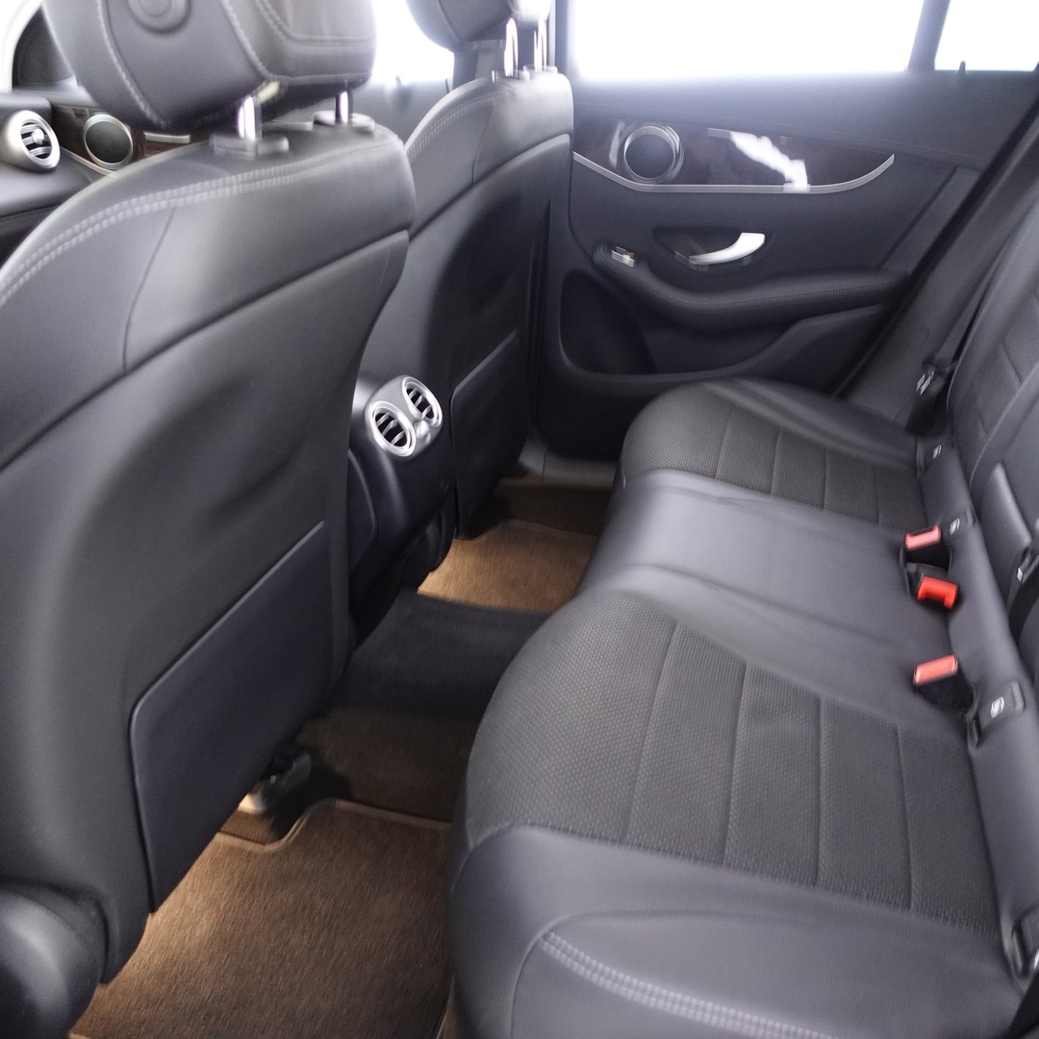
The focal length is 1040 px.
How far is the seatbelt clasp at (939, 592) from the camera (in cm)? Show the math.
Edge pixels: (917, 585), (957, 597)
Physical size ≈ 5.4 cm
Size in pixels = √((957 − 917)² + (597 − 585)²) = 42 px
Distance = focal length × physical size / size in pixels = 1040 × 5.4 / 42 = 133.7 cm
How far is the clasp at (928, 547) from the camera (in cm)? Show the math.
Edge pixels: (902, 549), (949, 549)
Physical size ≈ 6.2 cm
Size in pixels = 949 − 902 = 47 px
Distance = focal length × physical size / size in pixels = 1040 × 6.2 / 47 = 137.2 cm
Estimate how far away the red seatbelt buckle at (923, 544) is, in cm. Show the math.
Edge pixels: (902, 549), (949, 549)
Physical size ≈ 6.2 cm
Size in pixels = 949 − 902 = 47 px
Distance = focal length × physical size / size in pixels = 1040 × 6.2 / 47 = 137.2 cm
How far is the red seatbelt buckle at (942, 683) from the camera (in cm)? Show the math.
Edge pixels: (913, 686), (970, 686)
Physical size ≈ 6.2 cm
Size in pixels = 970 − 913 = 57 px
Distance = focal length × physical size / size in pixels = 1040 × 6.2 / 57 = 113.1 cm
